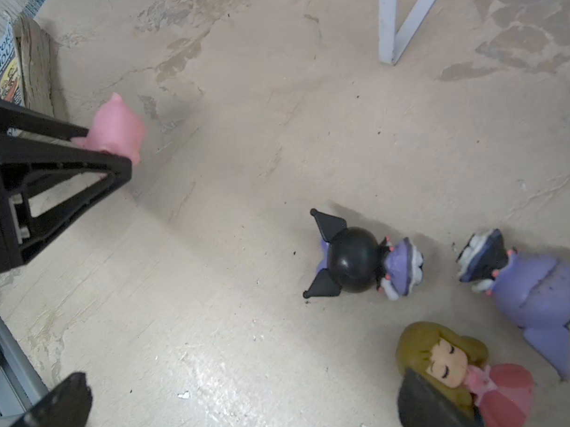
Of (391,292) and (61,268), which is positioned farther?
(61,268)

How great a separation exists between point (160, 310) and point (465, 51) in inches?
11.54

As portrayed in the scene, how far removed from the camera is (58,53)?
0.393m

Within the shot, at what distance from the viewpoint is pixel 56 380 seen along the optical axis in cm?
25.3

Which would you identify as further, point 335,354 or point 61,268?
point 61,268

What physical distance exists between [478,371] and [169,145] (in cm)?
27.6

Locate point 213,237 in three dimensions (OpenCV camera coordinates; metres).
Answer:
(-0.060, 0.018, 0.254)

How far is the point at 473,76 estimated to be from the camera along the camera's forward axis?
0.784 feet

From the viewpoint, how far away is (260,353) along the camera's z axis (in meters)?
0.219

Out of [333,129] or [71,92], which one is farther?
[71,92]

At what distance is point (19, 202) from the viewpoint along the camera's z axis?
0.469 feet

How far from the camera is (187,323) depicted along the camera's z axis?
0.238 metres

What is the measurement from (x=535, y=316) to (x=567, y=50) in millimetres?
168

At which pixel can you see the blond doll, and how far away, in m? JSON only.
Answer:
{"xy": [451, 365], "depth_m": 0.166}

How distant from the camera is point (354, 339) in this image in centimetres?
20.8

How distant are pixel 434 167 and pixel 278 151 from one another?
11.2 cm

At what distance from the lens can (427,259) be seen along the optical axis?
0.212 m

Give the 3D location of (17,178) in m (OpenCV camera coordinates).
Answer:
(-0.126, -0.015, 0.133)
